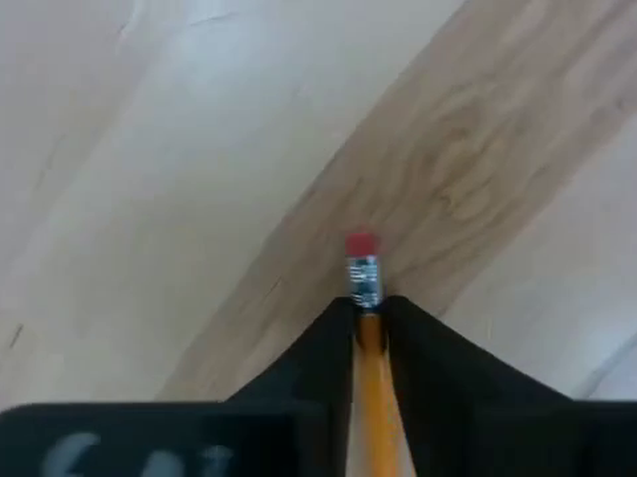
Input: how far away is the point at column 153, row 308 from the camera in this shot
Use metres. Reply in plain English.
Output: Measured from the camera, the point at column 153, row 308 is 0.104m away.
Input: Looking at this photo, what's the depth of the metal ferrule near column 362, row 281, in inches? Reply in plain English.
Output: The metal ferrule near column 362, row 281 appears at a camera distance of 3.9in.
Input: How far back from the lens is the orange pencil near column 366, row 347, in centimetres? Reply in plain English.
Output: Looking through the camera, the orange pencil near column 366, row 347 is about 10.2cm away.
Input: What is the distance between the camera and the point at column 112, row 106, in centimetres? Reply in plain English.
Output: The point at column 112, row 106 lies at roughly 9.2cm from the camera.
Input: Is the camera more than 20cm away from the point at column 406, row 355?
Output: No
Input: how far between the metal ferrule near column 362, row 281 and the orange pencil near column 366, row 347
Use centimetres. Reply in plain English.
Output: A straight line from the metal ferrule near column 362, row 281 to the orange pencil near column 366, row 347 would be 1.6cm long.
